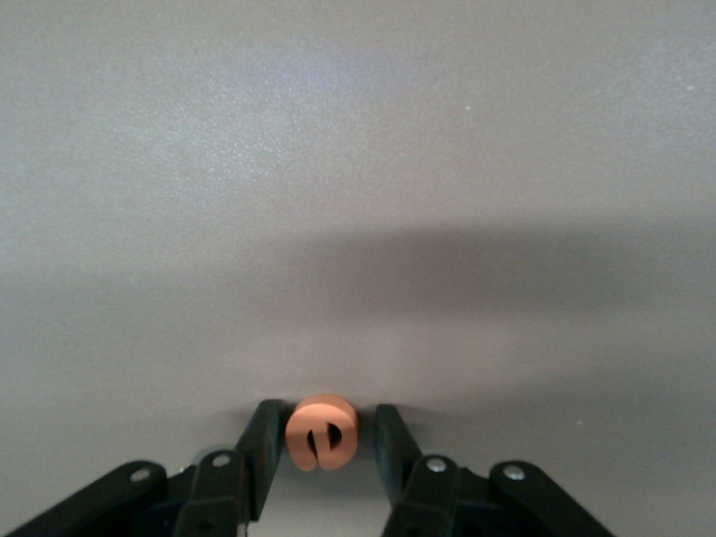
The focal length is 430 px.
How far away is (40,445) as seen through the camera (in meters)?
0.166

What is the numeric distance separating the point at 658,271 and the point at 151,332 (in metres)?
0.175

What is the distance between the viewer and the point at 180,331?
0.155m

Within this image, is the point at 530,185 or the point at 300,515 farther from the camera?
the point at 300,515

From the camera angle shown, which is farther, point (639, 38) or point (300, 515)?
point (300, 515)

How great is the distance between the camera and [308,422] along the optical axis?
5.86 inches

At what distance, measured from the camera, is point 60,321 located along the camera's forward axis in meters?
0.158

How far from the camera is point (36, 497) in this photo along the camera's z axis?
17.0cm

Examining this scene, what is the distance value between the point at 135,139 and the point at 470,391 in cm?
14.4

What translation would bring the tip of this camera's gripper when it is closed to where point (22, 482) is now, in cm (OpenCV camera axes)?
(-12.2, 2.4, 0.5)

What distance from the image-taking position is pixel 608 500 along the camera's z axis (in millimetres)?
153

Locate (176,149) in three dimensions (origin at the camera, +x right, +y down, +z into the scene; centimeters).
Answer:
(-6.2, -4.1, 14.5)

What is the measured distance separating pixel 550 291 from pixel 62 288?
172 mm

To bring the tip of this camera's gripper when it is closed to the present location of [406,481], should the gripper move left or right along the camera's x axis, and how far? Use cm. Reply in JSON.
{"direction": "right", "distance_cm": 2.3}

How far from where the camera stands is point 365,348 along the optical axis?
0.496 feet

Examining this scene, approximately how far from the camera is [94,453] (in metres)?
0.165

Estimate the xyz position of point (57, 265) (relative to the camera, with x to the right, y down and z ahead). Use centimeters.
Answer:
(-10.9, -0.2, 15.5)

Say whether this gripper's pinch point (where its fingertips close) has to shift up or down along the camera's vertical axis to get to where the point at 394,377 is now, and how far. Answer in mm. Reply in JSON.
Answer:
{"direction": "up", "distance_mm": 22}

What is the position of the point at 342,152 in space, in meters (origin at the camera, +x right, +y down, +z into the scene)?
(-0.006, -0.038, 0.142)

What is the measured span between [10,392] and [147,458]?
0.189 ft

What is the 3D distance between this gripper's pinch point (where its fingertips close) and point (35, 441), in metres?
0.115

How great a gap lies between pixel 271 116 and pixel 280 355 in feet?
0.267

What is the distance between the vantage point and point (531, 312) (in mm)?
145

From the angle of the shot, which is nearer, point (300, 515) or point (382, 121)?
point (382, 121)

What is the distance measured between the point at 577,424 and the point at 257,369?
114 millimetres
